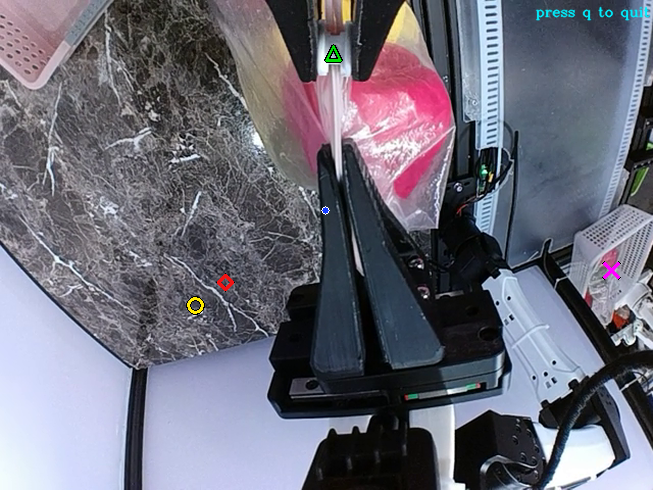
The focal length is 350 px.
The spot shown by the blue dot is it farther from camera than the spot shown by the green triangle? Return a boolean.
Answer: True
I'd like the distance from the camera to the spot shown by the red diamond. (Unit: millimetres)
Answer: 568 mm.
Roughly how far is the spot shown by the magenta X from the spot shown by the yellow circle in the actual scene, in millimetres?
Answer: 883 mm.
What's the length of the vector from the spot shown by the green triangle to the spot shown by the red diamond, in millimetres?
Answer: 529 mm.
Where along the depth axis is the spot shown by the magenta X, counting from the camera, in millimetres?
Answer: 624 mm.
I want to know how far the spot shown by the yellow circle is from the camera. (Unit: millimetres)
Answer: 592 mm.
